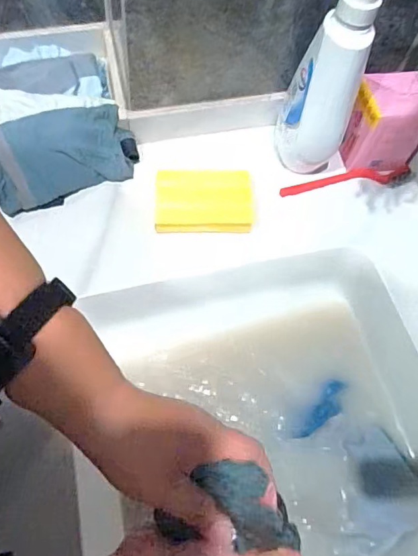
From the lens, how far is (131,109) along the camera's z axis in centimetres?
53.1

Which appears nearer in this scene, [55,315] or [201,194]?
[55,315]

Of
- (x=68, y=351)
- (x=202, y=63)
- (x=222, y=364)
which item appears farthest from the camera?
(x=222, y=364)

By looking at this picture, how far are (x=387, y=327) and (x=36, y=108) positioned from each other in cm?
45.8

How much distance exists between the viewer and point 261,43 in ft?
1.603

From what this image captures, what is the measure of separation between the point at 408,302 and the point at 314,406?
150mm

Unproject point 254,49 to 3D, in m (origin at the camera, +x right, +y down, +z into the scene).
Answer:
(0.049, -0.248, 0.494)

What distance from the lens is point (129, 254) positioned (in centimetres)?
51.2

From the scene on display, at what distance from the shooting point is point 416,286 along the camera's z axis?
533mm

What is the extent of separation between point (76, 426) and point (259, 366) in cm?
27.7

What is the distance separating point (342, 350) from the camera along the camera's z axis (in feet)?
1.786

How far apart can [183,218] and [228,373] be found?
17.7 cm

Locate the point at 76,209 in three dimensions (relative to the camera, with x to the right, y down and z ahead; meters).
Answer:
(-0.150, -0.078, 0.527)

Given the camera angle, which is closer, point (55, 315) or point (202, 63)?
point (55, 315)

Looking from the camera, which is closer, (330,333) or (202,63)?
(202,63)

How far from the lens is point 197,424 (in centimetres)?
32.4

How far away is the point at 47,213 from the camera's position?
1.703ft

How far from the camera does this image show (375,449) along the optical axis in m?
0.513

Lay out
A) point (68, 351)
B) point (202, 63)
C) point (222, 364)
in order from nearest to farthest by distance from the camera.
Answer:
point (68, 351) → point (202, 63) → point (222, 364)

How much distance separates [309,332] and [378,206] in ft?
0.557

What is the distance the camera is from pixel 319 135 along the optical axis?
0.533 m

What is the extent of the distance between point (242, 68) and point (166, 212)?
18.4 centimetres

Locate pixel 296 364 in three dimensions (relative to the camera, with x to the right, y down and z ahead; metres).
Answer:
(0.095, 0.092, 0.545)
